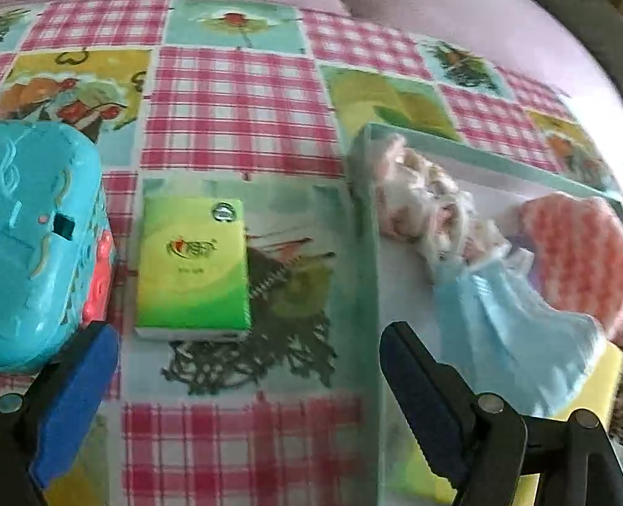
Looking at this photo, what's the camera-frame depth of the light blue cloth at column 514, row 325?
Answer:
15.4cm.
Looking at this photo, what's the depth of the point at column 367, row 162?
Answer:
19.9cm.
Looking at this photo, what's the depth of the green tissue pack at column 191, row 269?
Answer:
15.2cm.
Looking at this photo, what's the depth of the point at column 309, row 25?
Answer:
30.3cm.
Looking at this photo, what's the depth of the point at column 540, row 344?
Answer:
14.0cm.
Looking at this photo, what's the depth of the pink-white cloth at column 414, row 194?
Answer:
19.5cm.
